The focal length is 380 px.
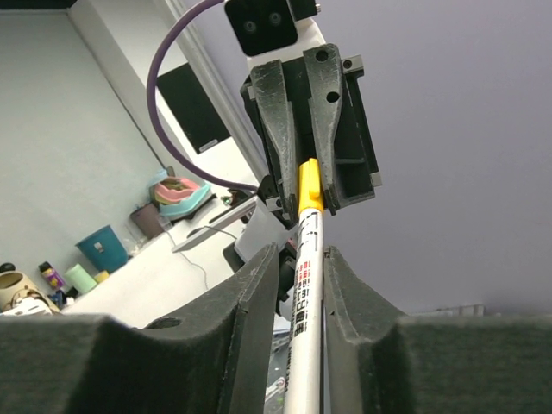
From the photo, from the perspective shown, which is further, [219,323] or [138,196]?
[138,196]

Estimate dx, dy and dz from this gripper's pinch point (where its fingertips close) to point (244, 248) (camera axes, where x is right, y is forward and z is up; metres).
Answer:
(-0.054, 0.410, -0.043)

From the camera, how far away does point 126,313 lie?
93.89 inches

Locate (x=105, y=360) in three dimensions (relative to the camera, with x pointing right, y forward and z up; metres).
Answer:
(-0.015, 0.034, -0.013)

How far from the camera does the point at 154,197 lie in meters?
3.05

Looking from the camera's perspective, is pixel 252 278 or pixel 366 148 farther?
pixel 366 148

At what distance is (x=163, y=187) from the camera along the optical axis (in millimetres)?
3041

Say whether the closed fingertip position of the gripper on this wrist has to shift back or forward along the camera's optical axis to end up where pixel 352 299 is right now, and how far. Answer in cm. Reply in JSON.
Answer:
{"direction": "back", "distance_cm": 6.1}

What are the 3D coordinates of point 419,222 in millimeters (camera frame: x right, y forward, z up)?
(276, 694, -31)

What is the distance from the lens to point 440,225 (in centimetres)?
67.4

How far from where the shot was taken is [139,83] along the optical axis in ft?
10.26

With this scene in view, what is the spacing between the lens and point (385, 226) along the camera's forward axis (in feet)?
2.41

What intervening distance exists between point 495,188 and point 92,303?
90.44 inches

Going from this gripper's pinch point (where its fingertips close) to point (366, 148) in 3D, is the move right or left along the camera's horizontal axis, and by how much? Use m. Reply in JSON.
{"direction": "right", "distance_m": 0.051}

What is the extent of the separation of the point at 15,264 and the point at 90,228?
48.3 centimetres

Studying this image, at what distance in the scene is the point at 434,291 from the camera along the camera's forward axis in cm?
75.0

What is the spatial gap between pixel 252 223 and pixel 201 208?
2.50 metres

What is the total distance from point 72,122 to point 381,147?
2.86 meters

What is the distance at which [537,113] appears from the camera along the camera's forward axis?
0.51 metres

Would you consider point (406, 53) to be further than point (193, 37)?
No

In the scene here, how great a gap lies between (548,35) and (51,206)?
9.392ft

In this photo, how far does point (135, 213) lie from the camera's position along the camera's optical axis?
296.0 centimetres

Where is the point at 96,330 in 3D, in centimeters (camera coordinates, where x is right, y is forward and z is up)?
(-1.6, 3.5, -1.1)

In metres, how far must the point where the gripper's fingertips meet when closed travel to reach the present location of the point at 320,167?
0.05

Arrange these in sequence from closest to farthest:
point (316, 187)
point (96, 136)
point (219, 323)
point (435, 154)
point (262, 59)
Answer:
point (219, 323) → point (316, 187) → point (262, 59) → point (435, 154) → point (96, 136)

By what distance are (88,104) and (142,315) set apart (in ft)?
5.60

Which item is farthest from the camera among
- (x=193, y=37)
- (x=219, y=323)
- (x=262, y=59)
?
(x=193, y=37)
